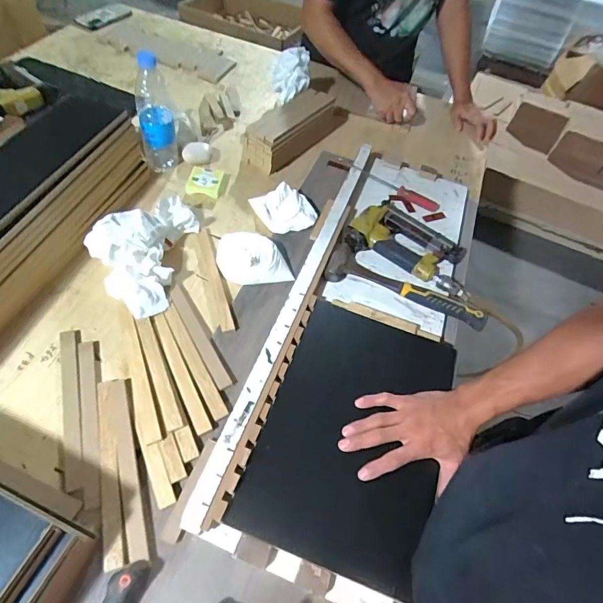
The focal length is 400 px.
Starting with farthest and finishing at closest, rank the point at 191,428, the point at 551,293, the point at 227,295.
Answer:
the point at 551,293 > the point at 227,295 > the point at 191,428

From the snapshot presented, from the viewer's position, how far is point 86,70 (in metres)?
1.035

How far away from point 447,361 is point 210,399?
349 millimetres

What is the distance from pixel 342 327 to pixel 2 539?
460 millimetres

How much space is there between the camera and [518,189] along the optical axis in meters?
1.911

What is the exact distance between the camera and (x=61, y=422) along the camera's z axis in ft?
1.750

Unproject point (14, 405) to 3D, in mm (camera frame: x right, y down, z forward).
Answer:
(-386, 140, 539)

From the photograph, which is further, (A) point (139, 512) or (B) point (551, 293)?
(B) point (551, 293)

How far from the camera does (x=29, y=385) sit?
559 millimetres

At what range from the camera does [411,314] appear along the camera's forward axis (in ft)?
2.198

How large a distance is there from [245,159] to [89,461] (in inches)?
25.33

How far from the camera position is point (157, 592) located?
1.435 ft

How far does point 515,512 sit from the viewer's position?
0.294 metres

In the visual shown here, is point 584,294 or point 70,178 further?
point 584,294

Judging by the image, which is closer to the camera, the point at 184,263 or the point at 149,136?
the point at 184,263

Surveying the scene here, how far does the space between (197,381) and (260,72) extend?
977mm

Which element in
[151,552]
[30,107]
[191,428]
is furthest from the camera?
[30,107]

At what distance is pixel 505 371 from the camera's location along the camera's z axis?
47.0cm

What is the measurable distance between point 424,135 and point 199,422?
2.879ft

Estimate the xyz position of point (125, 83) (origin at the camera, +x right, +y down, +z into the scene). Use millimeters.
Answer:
(-454, -562, 1034)

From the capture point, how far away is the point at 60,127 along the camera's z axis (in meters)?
0.824

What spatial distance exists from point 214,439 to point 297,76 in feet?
2.708

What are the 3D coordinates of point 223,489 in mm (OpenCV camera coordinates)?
(-91, 218, 467)
